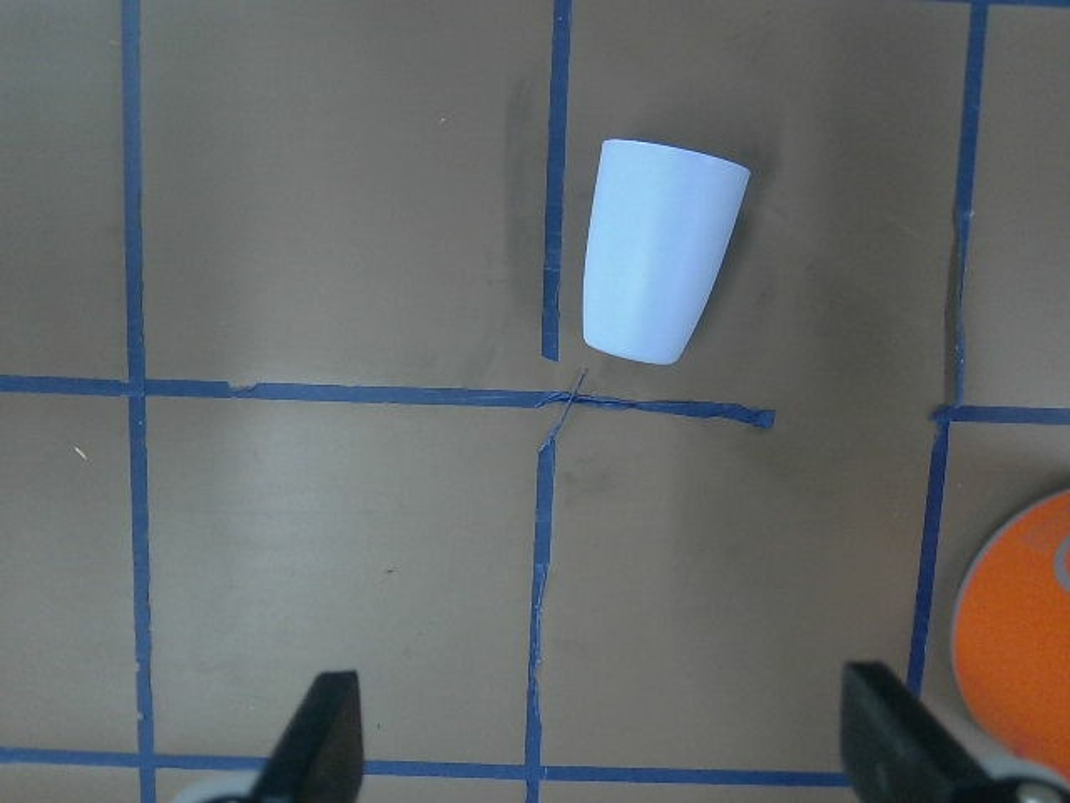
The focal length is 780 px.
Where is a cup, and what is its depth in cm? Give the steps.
Pixel: (666, 201)
Edge pixels: (633, 358), (678, 149)
Span in the image = √((678 - 633)² + (358 - 149)²) = 214 px
Physical span ≈ 10.6 cm
Depth = focal length · physical span / span in the image = 780 · 10.6 / 214 = 38.6 cm
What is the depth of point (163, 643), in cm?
47.8
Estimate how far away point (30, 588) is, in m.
0.474
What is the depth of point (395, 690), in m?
0.482
